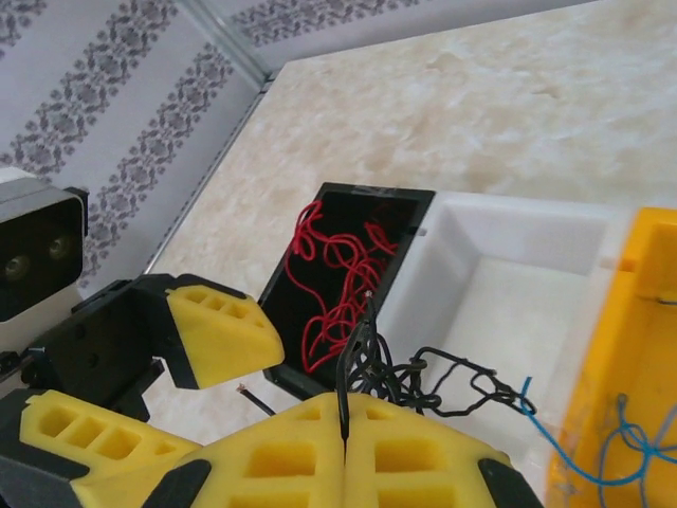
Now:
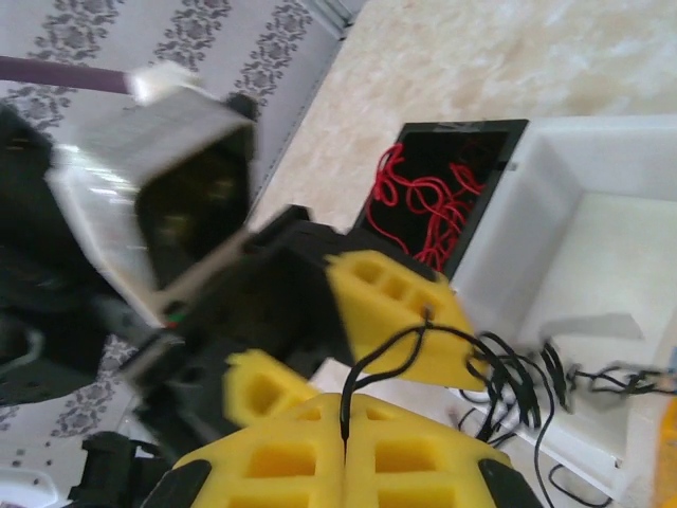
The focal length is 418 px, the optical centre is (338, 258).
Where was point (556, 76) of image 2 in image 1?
[456, 153]
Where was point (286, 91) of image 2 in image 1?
[203, 135]
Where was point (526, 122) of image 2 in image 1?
[433, 193]
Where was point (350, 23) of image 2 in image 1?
[271, 79]
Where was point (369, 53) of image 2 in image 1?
[289, 109]
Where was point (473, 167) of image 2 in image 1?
[385, 227]
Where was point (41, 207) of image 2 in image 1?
moved
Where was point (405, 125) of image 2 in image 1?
[324, 184]
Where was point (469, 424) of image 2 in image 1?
hidden
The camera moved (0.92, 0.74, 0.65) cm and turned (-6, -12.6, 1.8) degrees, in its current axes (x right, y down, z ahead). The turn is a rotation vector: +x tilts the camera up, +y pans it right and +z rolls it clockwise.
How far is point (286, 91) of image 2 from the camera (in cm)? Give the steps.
Same point in image 1: (203, 135)
Lens distortion: small
With the camera's turn undone = (203, 135) rotated by (6, 12.6, -1.8) degrees = (292, 96)
Shift in x = 292 − 286 = 6 px, too small to triangulate
Estimated depth ≈ 79.9 cm
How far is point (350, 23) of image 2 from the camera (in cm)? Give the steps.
Same point in image 1: (271, 79)
Lens distortion: small
With the camera's turn undone = (271, 79) rotated by (6, 12.6, -1.8) degrees = (356, 28)
Shift in x = 356 − 350 = 6 px, too small to triangulate
Estimated depth ≈ 78.6 cm
